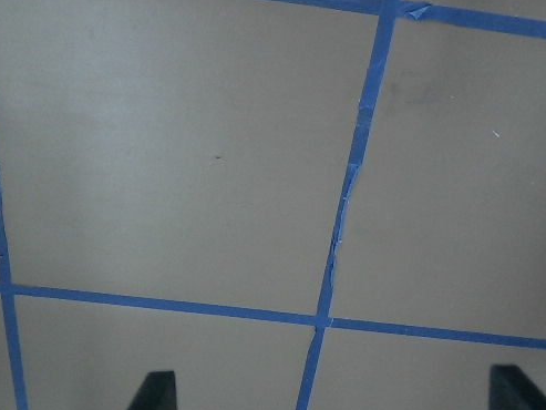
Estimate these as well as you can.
- Length of the straight line joining pixel (206, 252) and pixel (348, 10) in cm?
- Just about 19 cm.
- Determine the distance from pixel (215, 2) to pixel (415, 68). Measure in cm.
- Estimated: 13 cm.
- I need to know which of pixel (61, 289) and pixel (215, 2) is farther from the camera.
- Pixel (61, 289) is further.
- pixel (256, 254) further from lens than pixel (348, 10)
- Yep.
- Depth check: which is nearer the camera, pixel (206, 252) or pixel (415, 68)?
- Pixel (415, 68) is in front.
- Tell me the distance from the camera to pixel (385, 165). Measure in cm.
- About 34 cm from the camera.
